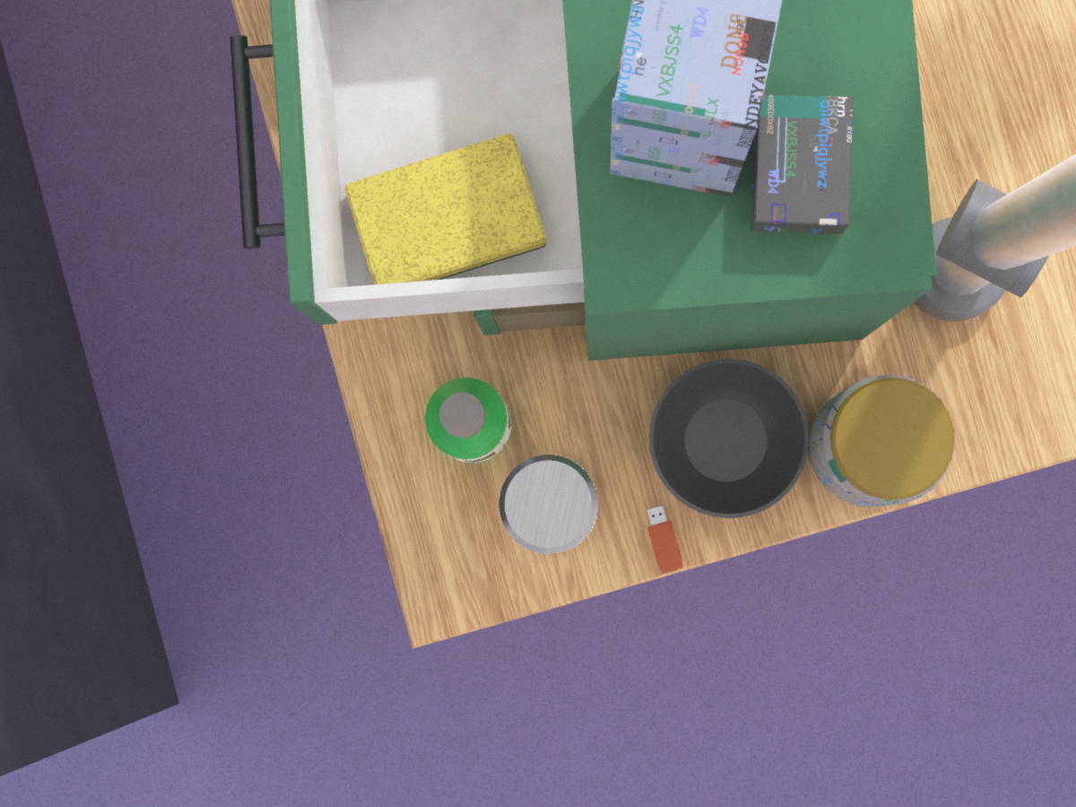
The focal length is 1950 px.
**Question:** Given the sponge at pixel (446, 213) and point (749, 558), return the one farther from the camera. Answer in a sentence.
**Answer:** Point (749, 558) is further away.

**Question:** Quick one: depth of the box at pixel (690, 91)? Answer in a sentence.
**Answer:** I'd say 3.1 ft.

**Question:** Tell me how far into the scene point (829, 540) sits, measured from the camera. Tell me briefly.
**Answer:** Roughly 7.0 ft.

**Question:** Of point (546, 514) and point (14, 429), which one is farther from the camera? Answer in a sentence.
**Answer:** It's point (14, 429).

